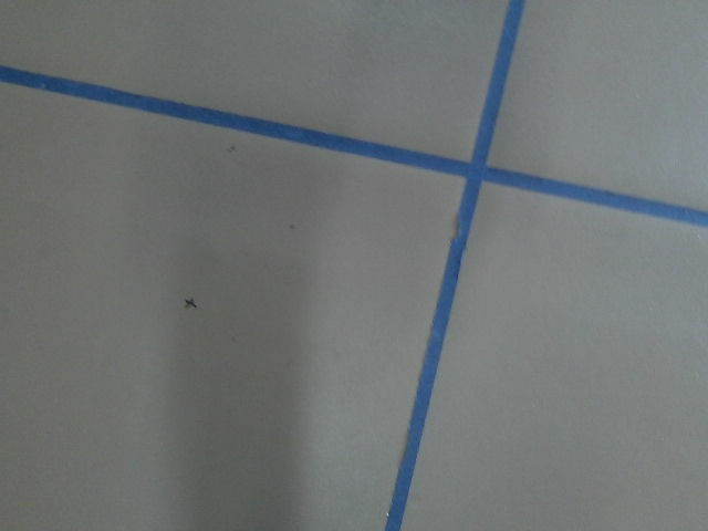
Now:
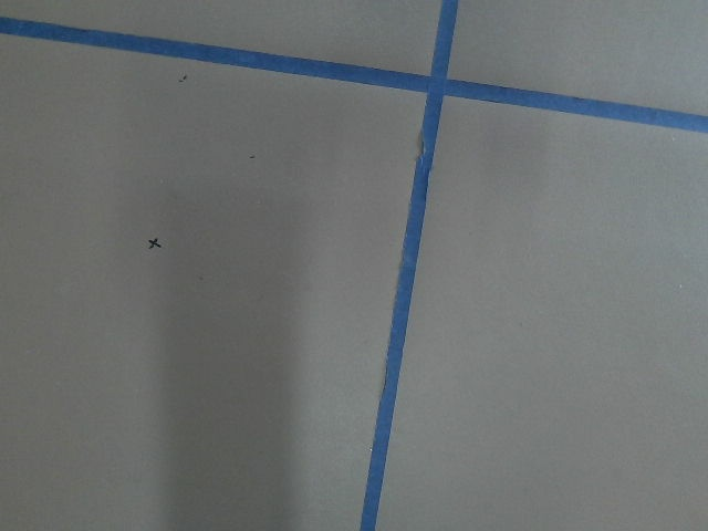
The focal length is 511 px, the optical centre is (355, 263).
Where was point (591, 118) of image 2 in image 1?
[621, 213]
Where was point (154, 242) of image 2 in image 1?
[190, 302]
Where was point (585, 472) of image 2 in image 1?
out of view
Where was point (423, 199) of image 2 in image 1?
[454, 279]
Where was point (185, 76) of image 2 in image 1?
[233, 147]
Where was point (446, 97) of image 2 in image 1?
[484, 184]
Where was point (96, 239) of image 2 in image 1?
[136, 296]
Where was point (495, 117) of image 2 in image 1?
[529, 205]
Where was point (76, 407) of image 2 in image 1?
[105, 455]
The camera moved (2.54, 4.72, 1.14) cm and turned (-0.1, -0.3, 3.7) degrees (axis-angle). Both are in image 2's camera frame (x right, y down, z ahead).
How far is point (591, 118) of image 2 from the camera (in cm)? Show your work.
Same point in image 1: (621, 213)
Lens distortion: small
Without the rotation = (621, 213) rotated by (0.1, 0.3, -3.7) degrees = (621, 195)
Shift in y = 195 - 118 = 77 px
Pixels from centre = 195 - 263 = -68 px
Depth = (focal length · move down - pixels from centre · move ahead) / shift = (511 · 4.72 - (-68) · 1.14) / 77 = (2411.92 - (-77.52)) / 77 = 2489.44 / 77 = 32.3 cm
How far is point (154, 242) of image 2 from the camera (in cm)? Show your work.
Same point in image 1: (190, 302)
Lens distortion: small
Without the rotation = (190, 302) rotated by (0.1, 0.3, -3.7) degrees = (196, 312)
Shift in y = 312 - 242 = 70 px
Pixels from centre = 312 - 263 = 49 px
Depth = (focal length · move down - pixels from centre · move ahead) / shift = (511 · 4.72 - 49 · 1.14) / 70 = (2411.92 - 55.86) / 70 = 2356.06 / 70 = 33.7 cm
